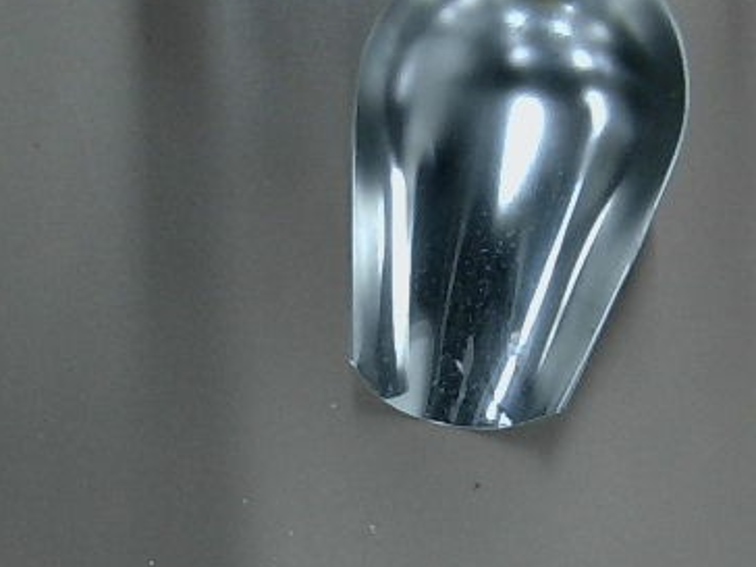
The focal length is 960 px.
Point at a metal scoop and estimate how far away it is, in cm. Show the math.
Location: (522, 100)
Endpoints: (353, 163), (661, 191)
Size in pixels = sqrt((661 - 353)^2 + (191 - 163)^2) = 309 px
Real size ≈ 9.5 cm
Depth = focal length * real size / size in pixels = 960 * 9.5 / 309 = 29.5 cm
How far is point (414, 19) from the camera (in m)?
0.290
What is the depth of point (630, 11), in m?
0.287
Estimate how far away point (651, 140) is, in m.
0.294
